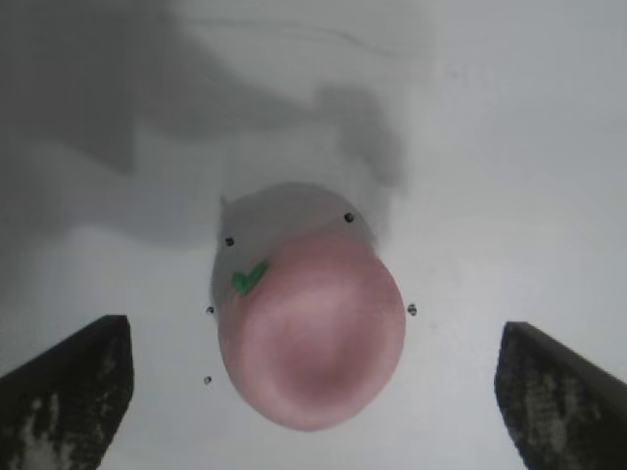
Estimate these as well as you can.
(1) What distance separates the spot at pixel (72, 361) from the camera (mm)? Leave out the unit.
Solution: 94
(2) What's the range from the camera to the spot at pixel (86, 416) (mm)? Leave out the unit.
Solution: 99
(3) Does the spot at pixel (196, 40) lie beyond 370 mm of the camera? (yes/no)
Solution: no
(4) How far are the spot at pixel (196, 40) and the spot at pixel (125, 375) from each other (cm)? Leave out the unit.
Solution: 9.6
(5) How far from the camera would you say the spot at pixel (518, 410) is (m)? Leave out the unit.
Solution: 0.112
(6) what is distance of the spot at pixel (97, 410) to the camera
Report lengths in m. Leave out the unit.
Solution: 0.103
